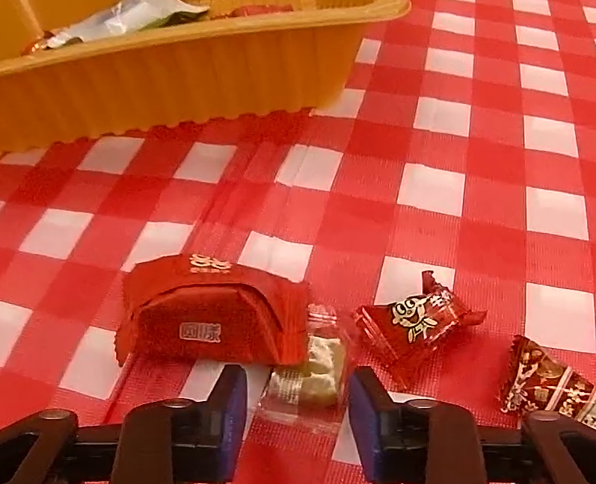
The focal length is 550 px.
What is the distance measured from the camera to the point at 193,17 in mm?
362

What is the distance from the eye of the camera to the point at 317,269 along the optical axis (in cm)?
21.1

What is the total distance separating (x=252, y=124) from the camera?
274mm

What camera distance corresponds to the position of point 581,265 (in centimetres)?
20.4

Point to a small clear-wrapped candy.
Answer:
(306, 379)

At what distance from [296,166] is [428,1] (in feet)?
0.663

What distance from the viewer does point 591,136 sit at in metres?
0.256

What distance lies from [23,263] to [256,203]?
0.352 ft

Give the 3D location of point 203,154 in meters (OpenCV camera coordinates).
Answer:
(-0.045, -0.042, 0.263)

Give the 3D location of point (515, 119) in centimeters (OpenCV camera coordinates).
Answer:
(11.2, -6.3, 26.8)

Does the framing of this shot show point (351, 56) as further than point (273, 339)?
Yes

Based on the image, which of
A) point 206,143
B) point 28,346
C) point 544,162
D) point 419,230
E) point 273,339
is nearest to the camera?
point 273,339

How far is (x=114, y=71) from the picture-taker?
238mm

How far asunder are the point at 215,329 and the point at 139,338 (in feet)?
0.082

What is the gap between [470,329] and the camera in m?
0.189

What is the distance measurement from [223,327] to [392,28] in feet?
0.798

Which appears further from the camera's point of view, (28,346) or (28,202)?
(28,202)

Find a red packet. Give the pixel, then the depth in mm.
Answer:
(213,318), 175 mm

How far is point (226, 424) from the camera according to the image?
0.097 meters
